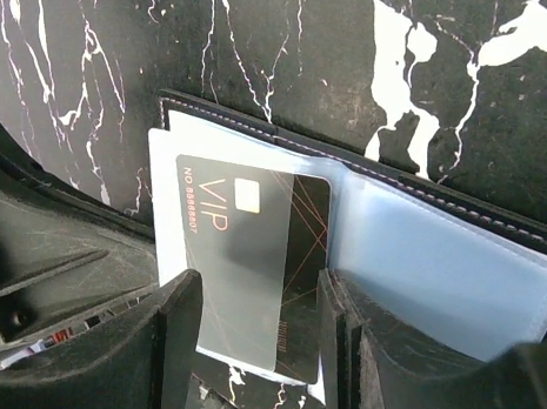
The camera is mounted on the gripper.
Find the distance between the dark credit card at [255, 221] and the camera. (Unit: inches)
Around 6.0 in
